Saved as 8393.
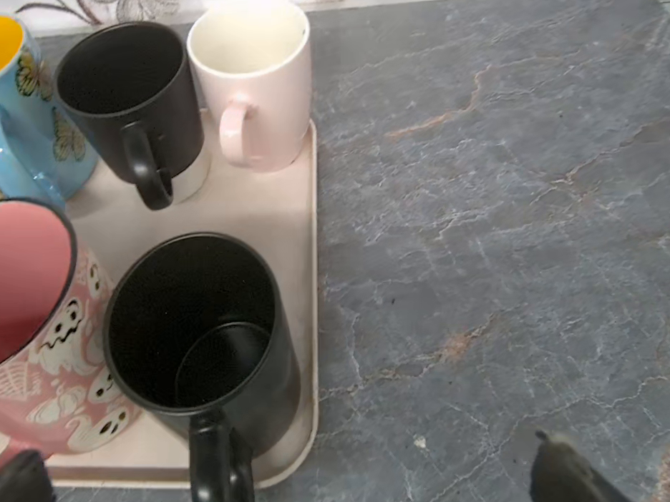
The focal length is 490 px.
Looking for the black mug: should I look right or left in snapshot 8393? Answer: left
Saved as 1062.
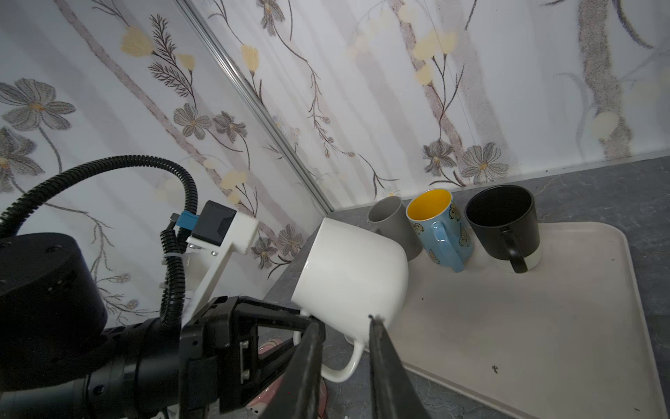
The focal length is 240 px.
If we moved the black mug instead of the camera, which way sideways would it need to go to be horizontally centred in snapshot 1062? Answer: left
